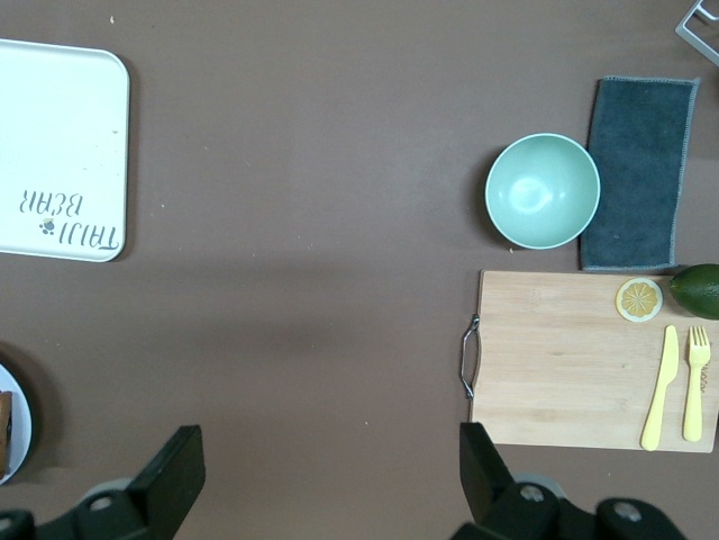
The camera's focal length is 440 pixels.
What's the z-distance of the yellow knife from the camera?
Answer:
Estimated at 57.1 centimetres.
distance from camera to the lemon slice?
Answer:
The depth is 55.9 centimetres.
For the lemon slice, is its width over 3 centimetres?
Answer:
Yes.
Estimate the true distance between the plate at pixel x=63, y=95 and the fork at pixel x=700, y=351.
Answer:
89.0 centimetres
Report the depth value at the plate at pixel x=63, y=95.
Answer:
The camera is 55.1 centimetres from the plate at pixel x=63, y=95.
